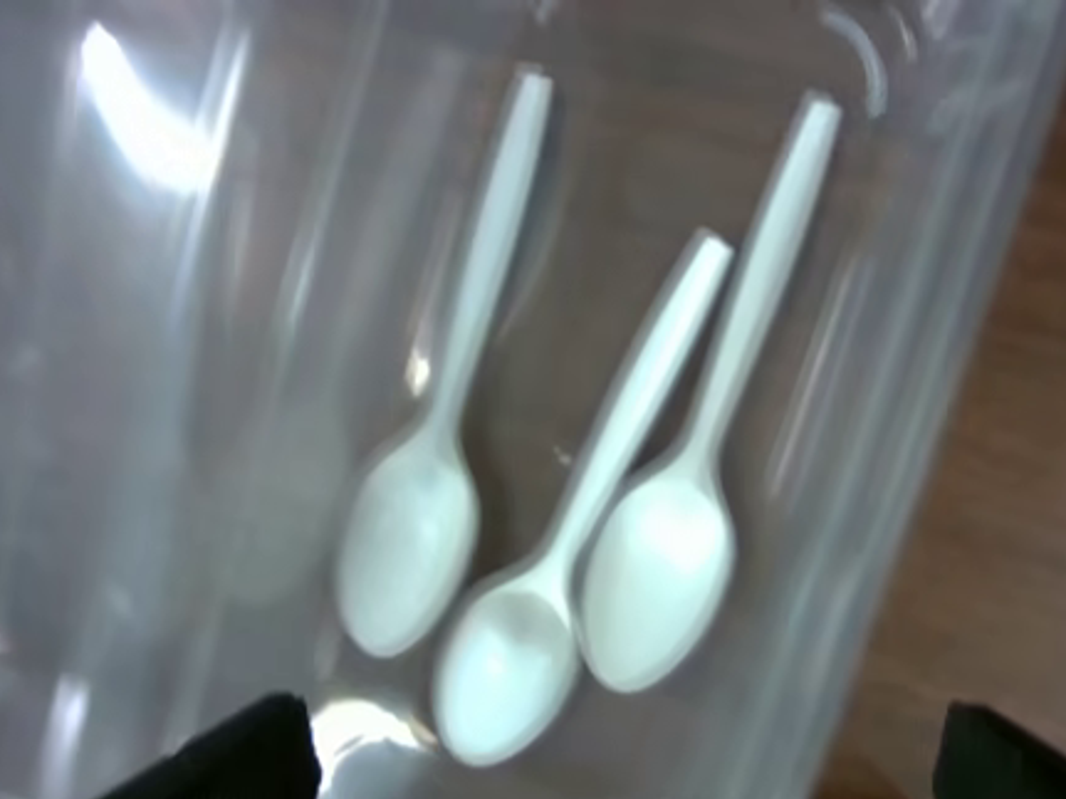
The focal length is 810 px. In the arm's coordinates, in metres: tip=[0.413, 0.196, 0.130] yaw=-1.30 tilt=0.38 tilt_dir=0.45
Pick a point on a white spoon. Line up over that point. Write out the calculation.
White spoon: pixel (508, 666)
Spot straight below the gripper: (659, 545)
Offset right in the image ~ -0.043 m
Offset up in the image ~ -0.036 m
Image right, in the arm's axes = (cos(yaw), sin(yaw)) = (cos(-1.30), sin(-1.30)) = (0.267, -0.964)
Image up, in the arm's axes = (-sin(yaw), cos(yaw)) = (0.964, 0.267)
Move = offset right * image right + offset up * image up = -0.043 * (0.267, -0.964) + (-0.036) * (0.964, 0.267) = (-0.046, 0.032) m
Target = tip + move = (0.413, 0.196) + (-0.046, 0.032) = (0.367, 0.228) m
Length of the move = sqrt((-0.046)**2 + 0.032**2) = 0.056 m
Lined up already (within 0.02 m)? 0.056 >= 0.02, so no
